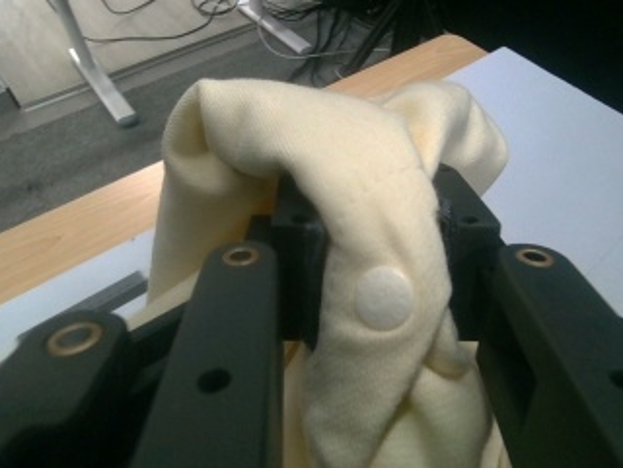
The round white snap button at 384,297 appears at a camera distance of eight centimetres.
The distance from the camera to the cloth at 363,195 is eight centimetres.
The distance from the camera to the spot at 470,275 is nine centimetres.
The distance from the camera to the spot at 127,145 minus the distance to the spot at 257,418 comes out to one hundred forty-one centimetres.
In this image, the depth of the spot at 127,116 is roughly one hundred forty-seven centimetres.
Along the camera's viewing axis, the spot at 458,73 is fifty-nine centimetres out.
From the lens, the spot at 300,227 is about eight centimetres away.
